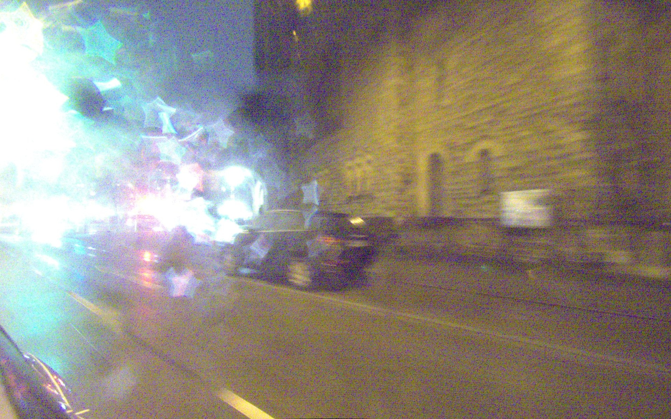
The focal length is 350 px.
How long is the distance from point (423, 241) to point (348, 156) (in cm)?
759

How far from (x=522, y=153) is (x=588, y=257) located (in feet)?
10.4

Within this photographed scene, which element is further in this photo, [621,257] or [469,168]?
[469,168]

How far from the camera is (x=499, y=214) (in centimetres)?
1056

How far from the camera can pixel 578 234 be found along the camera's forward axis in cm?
836

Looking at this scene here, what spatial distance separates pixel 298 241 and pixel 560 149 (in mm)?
7066

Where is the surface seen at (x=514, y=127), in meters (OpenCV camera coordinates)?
(5.34, -2.28, 10.11)

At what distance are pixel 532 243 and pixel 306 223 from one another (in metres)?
6.45

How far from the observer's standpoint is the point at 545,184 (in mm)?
9041

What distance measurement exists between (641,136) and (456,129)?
4.96 m

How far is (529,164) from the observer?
31.7 ft

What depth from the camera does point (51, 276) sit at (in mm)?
8746

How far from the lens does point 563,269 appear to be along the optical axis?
8.30 m

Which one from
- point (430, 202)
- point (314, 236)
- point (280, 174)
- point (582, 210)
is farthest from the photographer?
point (280, 174)

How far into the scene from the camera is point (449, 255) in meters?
11.1

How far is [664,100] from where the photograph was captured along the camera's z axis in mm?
9366

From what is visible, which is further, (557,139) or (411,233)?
(411,233)

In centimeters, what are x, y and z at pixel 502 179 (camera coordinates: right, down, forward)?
(518, -83, 1047)

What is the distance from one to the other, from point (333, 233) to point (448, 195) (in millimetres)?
7292

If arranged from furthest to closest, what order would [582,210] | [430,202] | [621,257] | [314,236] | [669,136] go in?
[430,202] > [669,136] > [582,210] > [621,257] > [314,236]

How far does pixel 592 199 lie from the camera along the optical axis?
27.3 feet

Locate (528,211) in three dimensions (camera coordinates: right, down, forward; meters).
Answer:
(5.30, 0.09, 9.33)

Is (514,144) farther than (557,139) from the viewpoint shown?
Yes
